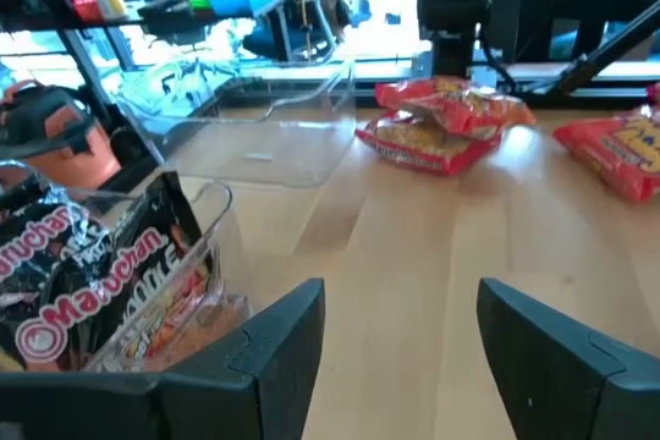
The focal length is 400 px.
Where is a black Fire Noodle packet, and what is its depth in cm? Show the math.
Pixel: (108, 279)
Edges: (83, 250), (141, 307)
Apparent size = sqrt((141 - 83)^2 + (307 - 250)^2) = 81 px
True size: about 4.5 cm
Depth = focal length * true size / apparent size = 400 * 4.5 / 81 = 22.2 cm
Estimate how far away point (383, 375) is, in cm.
26.1
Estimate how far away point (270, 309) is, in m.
0.084
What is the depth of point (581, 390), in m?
0.062
